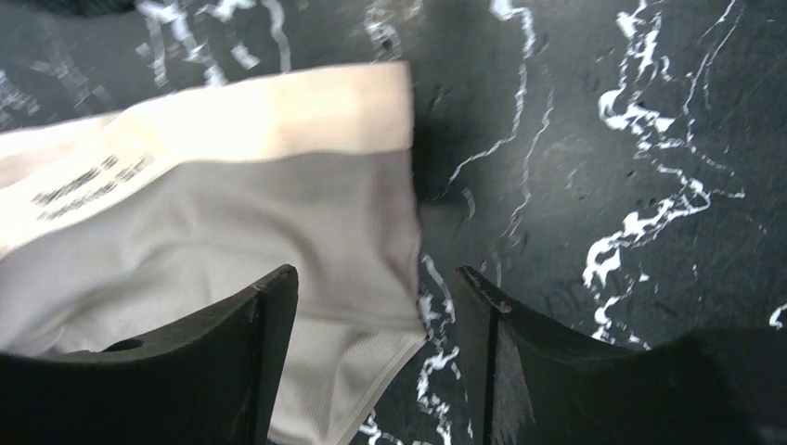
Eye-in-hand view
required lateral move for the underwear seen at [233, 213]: left
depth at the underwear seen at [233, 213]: 0.20 meters
